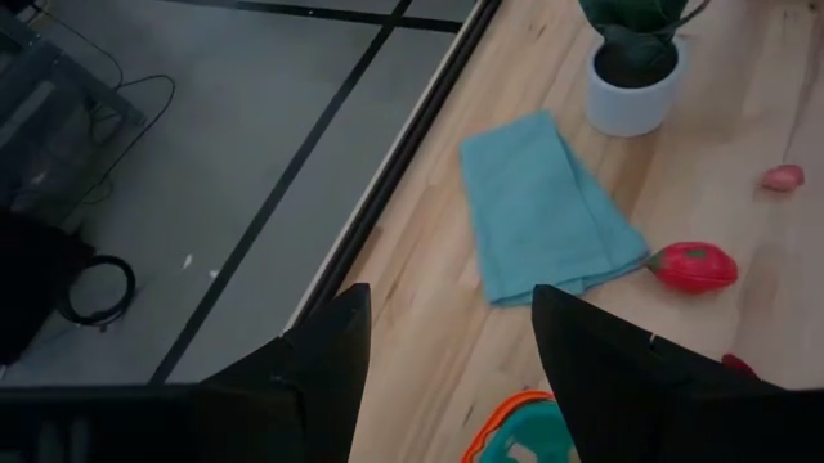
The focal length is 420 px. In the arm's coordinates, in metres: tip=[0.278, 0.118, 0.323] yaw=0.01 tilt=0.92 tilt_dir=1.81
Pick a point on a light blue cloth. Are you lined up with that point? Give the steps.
Light blue cloth: at (556, 238)
Where the gripper would land if lowered straight down: (524, 421)
Gap right in the image: about 0.054 m
Gap up in the image: about 0.184 m
Image right, in the arm's axes = (cos(yaw), sin(yaw)) = (cos(0.01), sin(0.01)) = (1.000, 0.010)
Image up, in the arm's axes = (-sin(yaw), cos(yaw)) = (-0.010, 1.000)
Move = gap right * image right + gap up * image up = 0.054 * (1.000, 0.010) + 0.184 * (-0.010, 1.000) = (0.052, 0.185) m
Target = tip + move = (0.278, 0.118) + (0.052, 0.185) = (0.330, 0.303) m
Length of the move = sqrt(0.052^2 + 0.185^2) = 0.192 m
Lined up (within 0.02 m)? 0.192 >= 0.02, so no
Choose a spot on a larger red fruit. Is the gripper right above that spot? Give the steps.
Larger red fruit: at (693, 268)
Where the gripper would land if lowered straight down: (524, 421)
Gap right in the image: about 0.158 m
Gap up in the image: about 0.120 m
Image right, in the arm's axes = (cos(yaw), sin(yaw)) = (cos(0.01), sin(0.01)) = (1.000, 0.010)
Image up, in the arm's axes = (-sin(yaw), cos(yaw)) = (-0.010, 1.000)
Move = gap right * image right + gap up * image up = 0.158 * (1.000, 0.010) + 0.120 * (-0.010, 1.000) = (0.157, 0.122) m
Target = tip + move = (0.278, 0.118) + (0.157, 0.122) = (0.435, 0.240) m
Length of the move = sqrt(0.157^2 + 0.122^2) = 0.199 m
Lined up (within 0.02 m)? 0.199 >= 0.02, so no
